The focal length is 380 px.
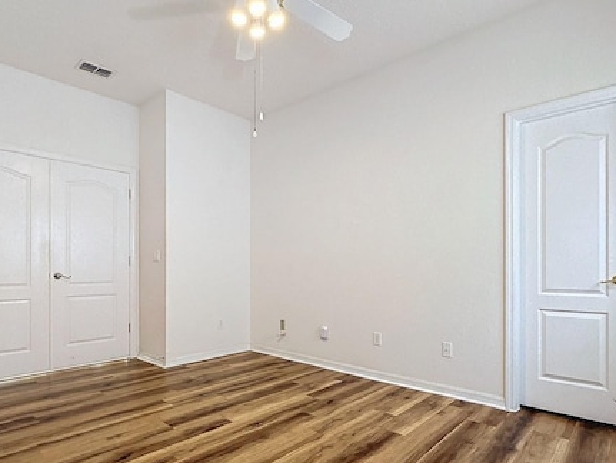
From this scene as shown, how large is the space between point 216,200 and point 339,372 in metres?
2.45

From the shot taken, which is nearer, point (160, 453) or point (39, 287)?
point (160, 453)

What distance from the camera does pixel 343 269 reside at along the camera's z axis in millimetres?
3970

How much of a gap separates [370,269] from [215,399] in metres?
1.86

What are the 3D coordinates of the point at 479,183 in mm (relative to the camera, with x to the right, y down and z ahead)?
(1361, -363, 3155)

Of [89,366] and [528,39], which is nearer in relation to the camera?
[528,39]

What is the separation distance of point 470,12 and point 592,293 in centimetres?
221

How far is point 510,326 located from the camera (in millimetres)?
2903

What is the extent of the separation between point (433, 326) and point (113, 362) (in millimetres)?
3444

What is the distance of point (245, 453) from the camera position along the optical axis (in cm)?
209

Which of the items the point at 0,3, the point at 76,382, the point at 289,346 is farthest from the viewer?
the point at 289,346

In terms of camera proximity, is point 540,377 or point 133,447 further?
point 540,377

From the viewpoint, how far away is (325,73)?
3872mm

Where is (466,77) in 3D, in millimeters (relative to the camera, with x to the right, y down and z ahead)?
(1285, -1233, 3298)

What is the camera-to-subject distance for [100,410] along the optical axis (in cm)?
270

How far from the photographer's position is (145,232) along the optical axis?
4390 mm

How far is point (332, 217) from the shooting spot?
13.5 feet

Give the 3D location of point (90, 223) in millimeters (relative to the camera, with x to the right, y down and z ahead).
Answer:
(-2401, -71, 4104)

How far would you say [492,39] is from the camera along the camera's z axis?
10.5 feet

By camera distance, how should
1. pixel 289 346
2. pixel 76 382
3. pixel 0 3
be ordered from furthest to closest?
pixel 289 346
pixel 76 382
pixel 0 3

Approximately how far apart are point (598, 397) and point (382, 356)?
1.60m

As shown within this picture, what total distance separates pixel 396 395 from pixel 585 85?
2.65m

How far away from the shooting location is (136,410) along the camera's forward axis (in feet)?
8.88
